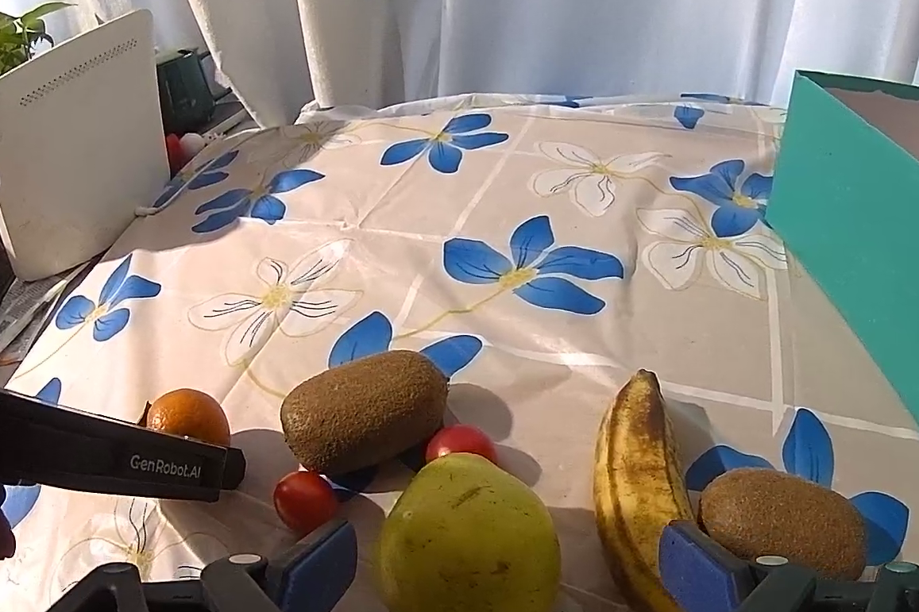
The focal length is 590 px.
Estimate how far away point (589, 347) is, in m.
0.288
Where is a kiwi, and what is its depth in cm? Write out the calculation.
Location: (353, 416)
Edge pixels: (285, 439), (447, 385)
Size in pixels = sqrt((447 - 285)**2 + (439 - 385)**2) = 171 px
Actual size ~ 7.0 cm
Depth = focal length * actual size / size in pixels = 590 * 7.0 / 171 = 24.2 cm
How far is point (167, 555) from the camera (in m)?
0.220
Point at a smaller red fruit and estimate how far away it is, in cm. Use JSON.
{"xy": [305, 502], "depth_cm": 21.8}
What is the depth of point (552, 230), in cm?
35.9
